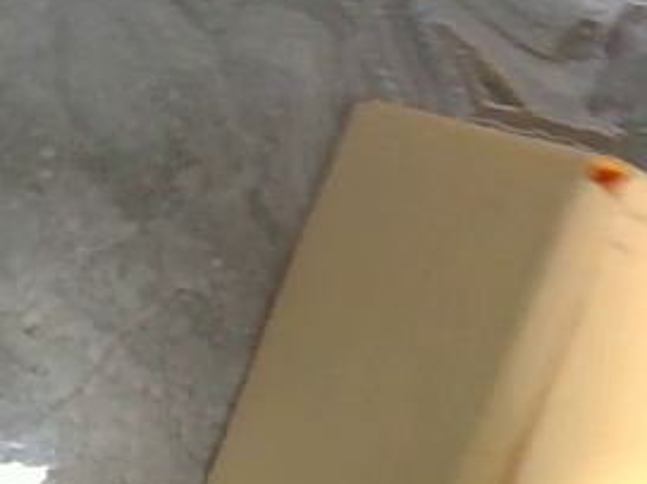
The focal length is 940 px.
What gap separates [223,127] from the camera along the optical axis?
11.4cm

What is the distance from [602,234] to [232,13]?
0.049 meters

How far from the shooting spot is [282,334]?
4.83 inches

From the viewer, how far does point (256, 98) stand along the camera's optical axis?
11.5 cm

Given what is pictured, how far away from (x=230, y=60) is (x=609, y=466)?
2.52 inches

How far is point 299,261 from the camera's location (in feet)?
0.406

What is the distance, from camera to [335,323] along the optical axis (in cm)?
11.5

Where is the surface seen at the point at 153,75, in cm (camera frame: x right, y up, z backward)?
(-1.9, 1.9, -10.7)

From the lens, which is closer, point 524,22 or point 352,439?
point 352,439

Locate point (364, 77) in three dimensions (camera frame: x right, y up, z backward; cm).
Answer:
(0.5, 2.2, -12.3)

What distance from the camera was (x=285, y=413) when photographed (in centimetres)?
11.8

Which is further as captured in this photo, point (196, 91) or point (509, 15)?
point (509, 15)

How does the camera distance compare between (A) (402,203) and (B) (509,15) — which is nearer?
(A) (402,203)

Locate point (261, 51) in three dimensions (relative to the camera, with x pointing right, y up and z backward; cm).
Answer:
(-0.8, 2.3, -11.3)

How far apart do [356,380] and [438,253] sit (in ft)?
0.059

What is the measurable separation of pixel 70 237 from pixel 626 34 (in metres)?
0.093

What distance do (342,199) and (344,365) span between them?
0.022 metres

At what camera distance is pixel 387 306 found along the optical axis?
0.356 ft

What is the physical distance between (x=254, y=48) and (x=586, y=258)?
0.047 metres

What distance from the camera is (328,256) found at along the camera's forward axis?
0.119m

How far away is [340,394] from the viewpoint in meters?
0.111
